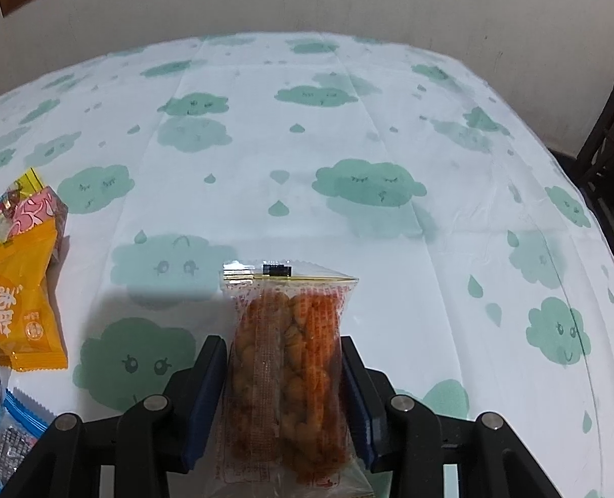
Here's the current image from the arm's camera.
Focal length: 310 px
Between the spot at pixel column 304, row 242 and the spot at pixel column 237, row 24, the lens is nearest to the spot at pixel column 304, row 242.
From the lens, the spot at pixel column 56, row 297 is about 13 centimetres away.
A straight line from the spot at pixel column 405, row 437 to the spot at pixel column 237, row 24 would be 116 centimetres long.
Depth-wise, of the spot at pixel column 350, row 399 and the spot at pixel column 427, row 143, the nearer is the spot at pixel column 350, row 399.
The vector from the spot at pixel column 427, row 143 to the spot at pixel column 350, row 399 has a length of 21 centimetres.
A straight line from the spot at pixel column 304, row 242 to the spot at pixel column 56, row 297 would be 14 centimetres long.
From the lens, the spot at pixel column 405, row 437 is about 6 centimetres away.
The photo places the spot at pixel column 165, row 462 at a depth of 6 centimetres.
